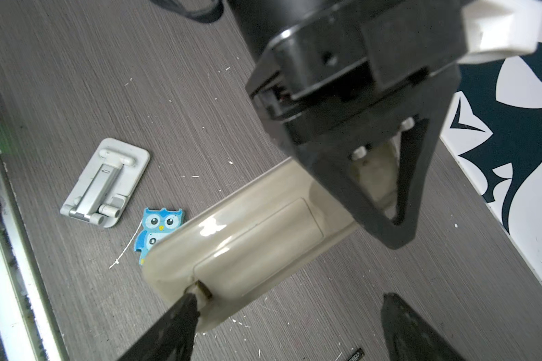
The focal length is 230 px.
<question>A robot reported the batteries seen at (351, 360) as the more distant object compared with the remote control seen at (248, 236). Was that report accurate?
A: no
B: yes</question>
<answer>B</answer>
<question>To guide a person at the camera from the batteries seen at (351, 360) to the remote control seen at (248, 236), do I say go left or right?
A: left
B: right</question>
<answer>A</answer>
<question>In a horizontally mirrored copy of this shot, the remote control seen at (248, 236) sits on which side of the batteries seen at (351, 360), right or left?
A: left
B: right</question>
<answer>B</answer>
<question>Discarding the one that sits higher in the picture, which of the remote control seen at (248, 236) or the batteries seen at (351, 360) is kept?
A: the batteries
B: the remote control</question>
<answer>A</answer>
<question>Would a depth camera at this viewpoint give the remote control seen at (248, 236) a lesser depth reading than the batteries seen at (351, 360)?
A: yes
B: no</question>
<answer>A</answer>
